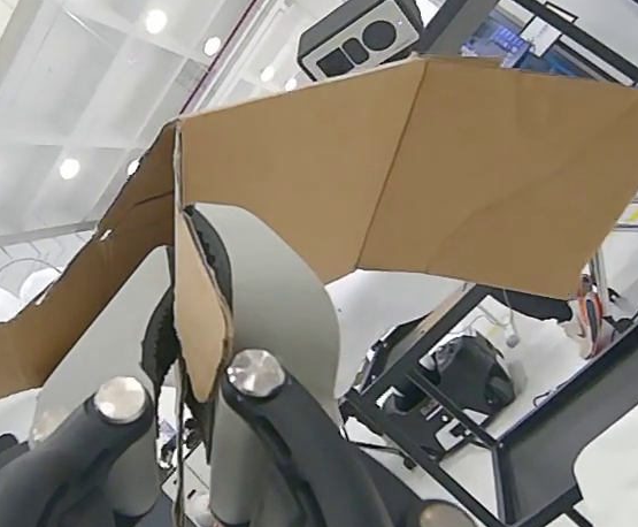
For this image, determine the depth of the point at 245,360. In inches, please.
I'd estimate 3.4 in.
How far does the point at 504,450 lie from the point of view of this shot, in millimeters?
Depth: 1132 mm.
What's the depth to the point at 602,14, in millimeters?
Its depth is about 3530 mm.
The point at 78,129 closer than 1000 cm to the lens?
Yes.
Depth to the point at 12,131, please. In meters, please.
Estimated at 4.041 m.
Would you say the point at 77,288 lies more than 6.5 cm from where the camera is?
Yes.
